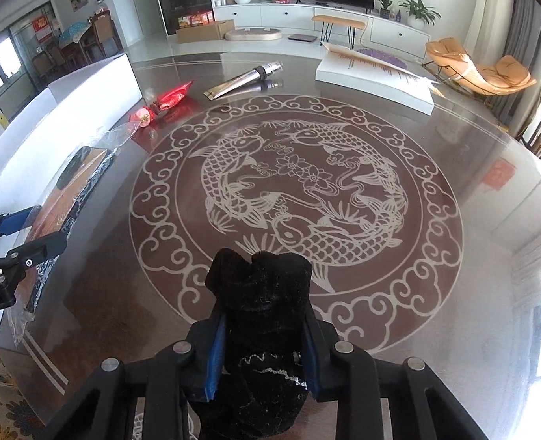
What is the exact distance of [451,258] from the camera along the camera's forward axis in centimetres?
18.4

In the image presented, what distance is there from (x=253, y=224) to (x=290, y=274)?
0.116m

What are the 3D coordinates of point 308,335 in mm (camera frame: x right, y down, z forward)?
(15, 43, 84)

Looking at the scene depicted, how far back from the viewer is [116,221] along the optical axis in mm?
218

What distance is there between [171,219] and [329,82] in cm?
33.6

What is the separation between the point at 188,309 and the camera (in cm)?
17.0

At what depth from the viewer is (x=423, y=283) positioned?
0.173 meters

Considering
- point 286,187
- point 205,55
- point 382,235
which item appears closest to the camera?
point 382,235

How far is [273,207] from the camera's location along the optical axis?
21.8 cm

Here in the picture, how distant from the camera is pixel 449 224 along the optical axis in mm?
204

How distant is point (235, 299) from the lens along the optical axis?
94 millimetres

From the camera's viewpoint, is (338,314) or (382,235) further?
(382,235)

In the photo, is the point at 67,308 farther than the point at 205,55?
No

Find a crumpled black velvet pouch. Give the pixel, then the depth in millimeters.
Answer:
[261,304], 90 millimeters

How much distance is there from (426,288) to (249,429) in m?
0.177

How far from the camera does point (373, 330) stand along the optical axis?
156mm

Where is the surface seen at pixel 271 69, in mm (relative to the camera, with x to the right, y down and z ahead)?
(4, -254, 353)

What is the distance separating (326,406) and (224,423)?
0.094 m
